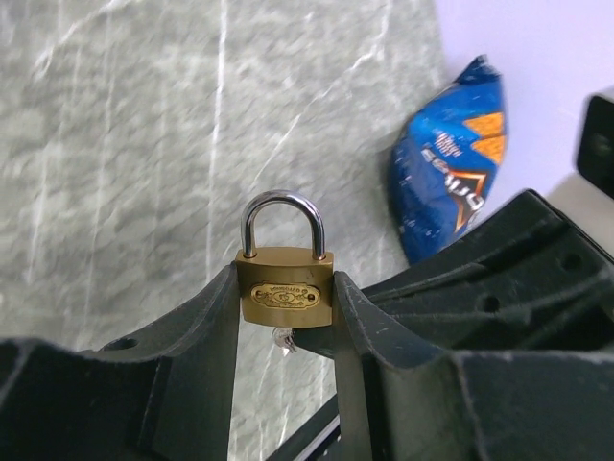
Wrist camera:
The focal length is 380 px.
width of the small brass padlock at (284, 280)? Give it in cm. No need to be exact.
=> 4
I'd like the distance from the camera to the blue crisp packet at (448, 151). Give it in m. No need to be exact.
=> 0.49
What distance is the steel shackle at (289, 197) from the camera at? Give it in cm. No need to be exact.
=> 14
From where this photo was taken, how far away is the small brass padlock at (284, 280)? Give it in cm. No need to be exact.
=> 14
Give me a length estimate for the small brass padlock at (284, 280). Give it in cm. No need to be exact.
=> 5
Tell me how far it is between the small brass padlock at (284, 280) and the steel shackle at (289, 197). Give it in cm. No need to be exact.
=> 3
